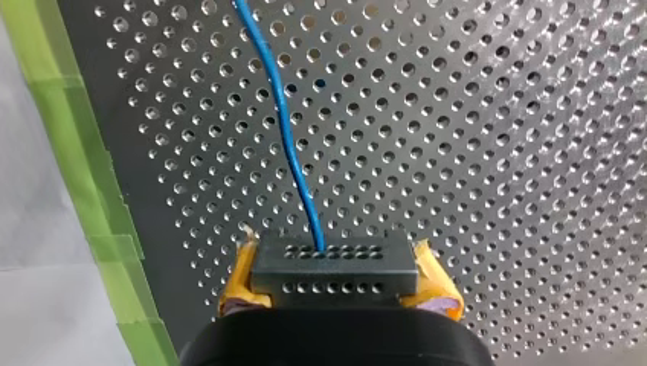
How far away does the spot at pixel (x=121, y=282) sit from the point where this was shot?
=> Roughly 39.6 cm.
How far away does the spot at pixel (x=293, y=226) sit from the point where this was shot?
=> Roughly 36.3 cm.
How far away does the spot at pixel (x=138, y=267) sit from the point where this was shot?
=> Roughly 38.8 cm.
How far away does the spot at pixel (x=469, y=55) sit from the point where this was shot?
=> Roughly 30.3 cm.
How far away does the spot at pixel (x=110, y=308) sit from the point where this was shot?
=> Roughly 41.2 cm.
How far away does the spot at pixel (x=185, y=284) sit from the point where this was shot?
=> Roughly 39.4 cm.
